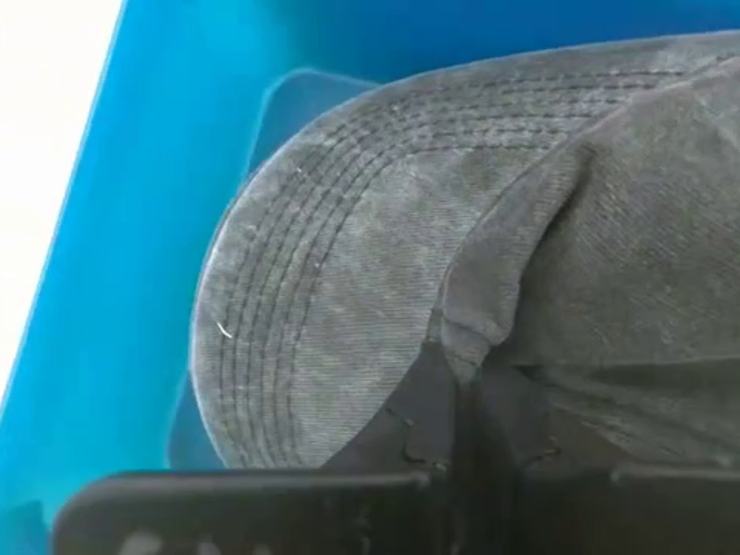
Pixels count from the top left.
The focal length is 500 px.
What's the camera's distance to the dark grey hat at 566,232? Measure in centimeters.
9.9

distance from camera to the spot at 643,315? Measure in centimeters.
9.9

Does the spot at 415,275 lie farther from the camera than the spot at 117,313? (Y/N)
N

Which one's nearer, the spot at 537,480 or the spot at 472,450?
spot at 537,480

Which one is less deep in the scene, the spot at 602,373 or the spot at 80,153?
spot at 602,373

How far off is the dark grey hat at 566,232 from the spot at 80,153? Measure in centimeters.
12.9

